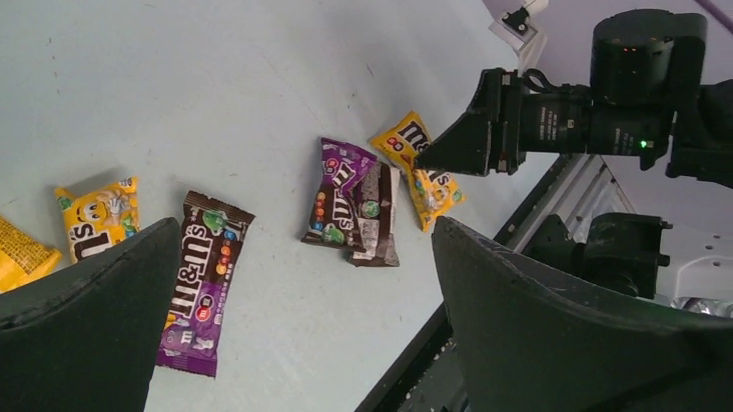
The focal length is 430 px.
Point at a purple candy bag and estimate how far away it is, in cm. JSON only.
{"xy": [215, 224], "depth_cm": 36.3}
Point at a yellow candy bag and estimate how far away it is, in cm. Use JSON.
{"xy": [434, 187], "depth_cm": 48.5}
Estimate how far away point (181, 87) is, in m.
0.402
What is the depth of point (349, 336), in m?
0.414
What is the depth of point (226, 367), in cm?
35.1
